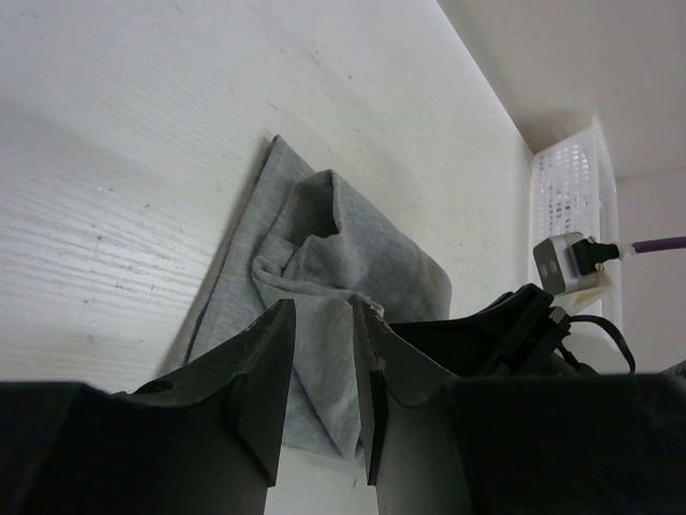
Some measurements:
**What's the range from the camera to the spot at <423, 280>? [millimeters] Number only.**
324

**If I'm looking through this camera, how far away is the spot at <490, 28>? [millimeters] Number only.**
546

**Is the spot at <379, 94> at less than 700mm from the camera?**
Yes.

